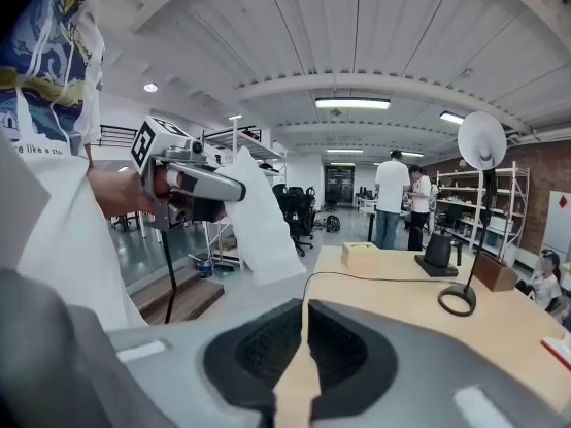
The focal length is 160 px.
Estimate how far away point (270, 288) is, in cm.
169.5
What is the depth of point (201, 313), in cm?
117.8
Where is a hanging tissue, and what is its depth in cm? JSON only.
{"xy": [255, 223], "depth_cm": 18.6}
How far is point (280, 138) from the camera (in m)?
4.40
